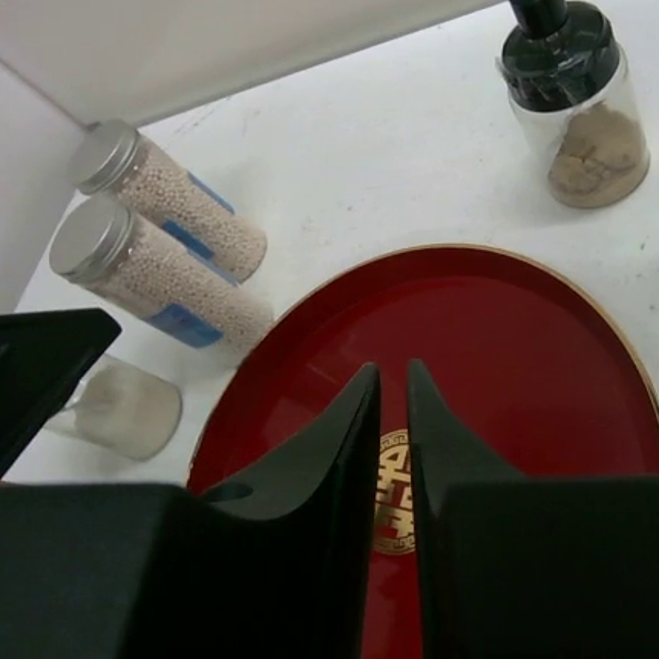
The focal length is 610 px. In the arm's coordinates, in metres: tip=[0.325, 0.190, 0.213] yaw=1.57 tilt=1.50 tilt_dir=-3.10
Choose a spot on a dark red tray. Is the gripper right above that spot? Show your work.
Dark red tray: at (524, 356)
Going straight down, the gripper lands at: (597, 537)
Offset right in the picture ≈ -0.022 m
Offset up in the picture ≈ 0.102 m
Picture right, in the arm's axes = (cos(yaw), sin(yaw)) = (cos(1.57), sin(1.57)) = (0.001, 1.000)
Picture up, in the arm's axes = (-sin(yaw), cos(yaw)) = (-1.000, 0.001)
Move = offset right × picture right + offset up × picture up = -0.022 × (0.001, 1.000) + 0.102 × (-1.000, 0.001) = (-0.102, -0.022) m
Target = tip + move = (0.325, 0.190) + (-0.102, -0.022) = (0.223, 0.168) m
Length of the move = √((-0.102)² + (-0.022)²) = 0.104 m
Lined up (within 0.02 m)? 0.104 ≥ 0.02, so no
